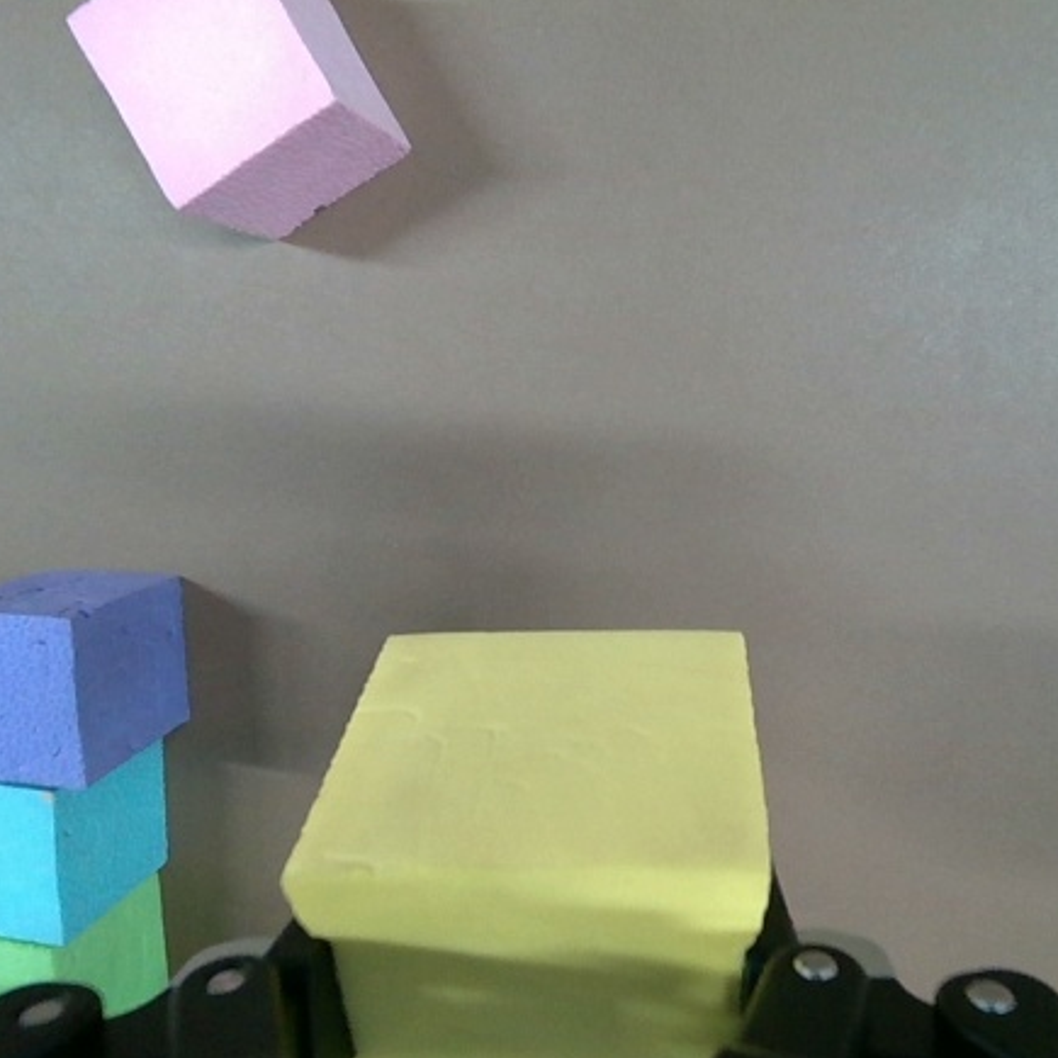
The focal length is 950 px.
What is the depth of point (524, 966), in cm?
11.6
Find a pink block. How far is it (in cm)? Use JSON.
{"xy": [220, 52], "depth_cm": 26.3}
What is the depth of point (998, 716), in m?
0.32
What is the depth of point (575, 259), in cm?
31.6
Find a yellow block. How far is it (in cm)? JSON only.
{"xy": [529, 862], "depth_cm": 11.3}
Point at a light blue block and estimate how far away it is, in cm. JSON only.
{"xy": [10, 862], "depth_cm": 32.0}
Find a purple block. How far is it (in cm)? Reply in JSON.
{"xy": [47, 672], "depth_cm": 30.4}
